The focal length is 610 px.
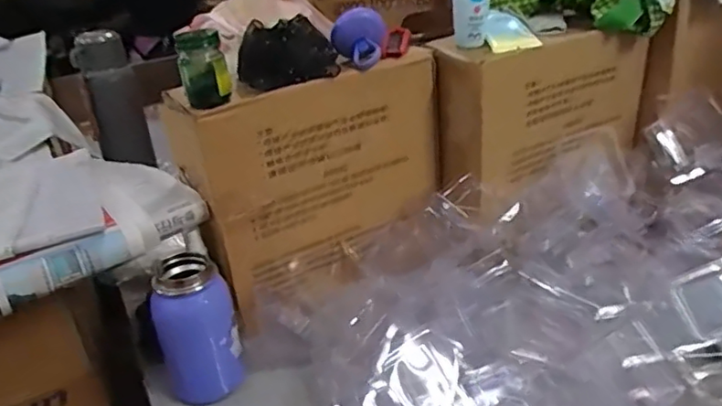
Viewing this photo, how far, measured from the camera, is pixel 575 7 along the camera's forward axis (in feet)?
2.462

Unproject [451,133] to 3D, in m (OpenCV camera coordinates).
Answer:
(0.108, -0.082, 0.721)

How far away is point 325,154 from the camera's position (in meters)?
0.662

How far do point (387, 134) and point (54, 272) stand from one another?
1.214ft

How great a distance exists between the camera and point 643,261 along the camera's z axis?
694 mm

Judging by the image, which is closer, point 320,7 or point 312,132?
point 312,132

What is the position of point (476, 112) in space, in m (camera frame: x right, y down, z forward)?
(0.128, -0.100, 0.676)

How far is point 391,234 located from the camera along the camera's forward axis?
734 mm

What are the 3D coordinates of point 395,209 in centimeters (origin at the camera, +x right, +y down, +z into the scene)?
(4.2, 0.8, 74.4)

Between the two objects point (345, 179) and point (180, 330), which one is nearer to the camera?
point (180, 330)

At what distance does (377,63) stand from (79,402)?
20.62 inches

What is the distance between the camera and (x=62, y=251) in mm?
564

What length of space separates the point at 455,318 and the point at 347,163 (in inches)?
8.18

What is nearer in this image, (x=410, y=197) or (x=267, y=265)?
(x=267, y=265)

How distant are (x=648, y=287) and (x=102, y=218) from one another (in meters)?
0.573

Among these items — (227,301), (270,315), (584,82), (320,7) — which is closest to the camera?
(227,301)

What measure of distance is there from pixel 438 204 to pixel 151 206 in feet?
1.040

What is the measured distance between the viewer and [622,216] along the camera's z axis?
2.317ft

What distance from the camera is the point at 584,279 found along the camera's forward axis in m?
0.676

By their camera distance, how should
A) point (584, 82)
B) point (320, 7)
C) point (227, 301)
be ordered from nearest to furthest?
1. point (227, 301)
2. point (584, 82)
3. point (320, 7)

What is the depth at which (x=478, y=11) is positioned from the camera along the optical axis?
0.669 m

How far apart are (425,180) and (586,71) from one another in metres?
0.234

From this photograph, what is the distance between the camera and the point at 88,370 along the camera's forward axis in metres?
0.721
